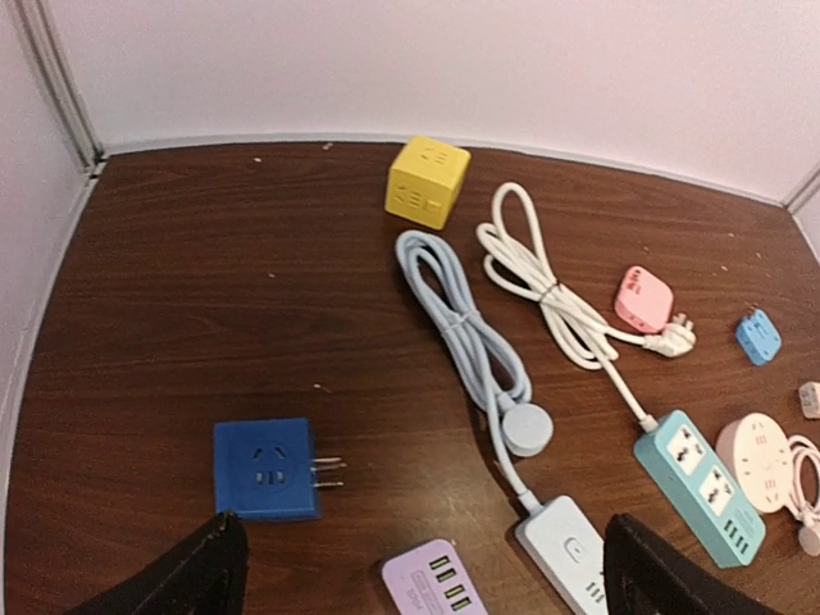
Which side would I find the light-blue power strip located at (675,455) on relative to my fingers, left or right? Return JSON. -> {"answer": "right"}
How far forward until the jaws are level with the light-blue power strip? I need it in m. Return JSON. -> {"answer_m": 0.166}
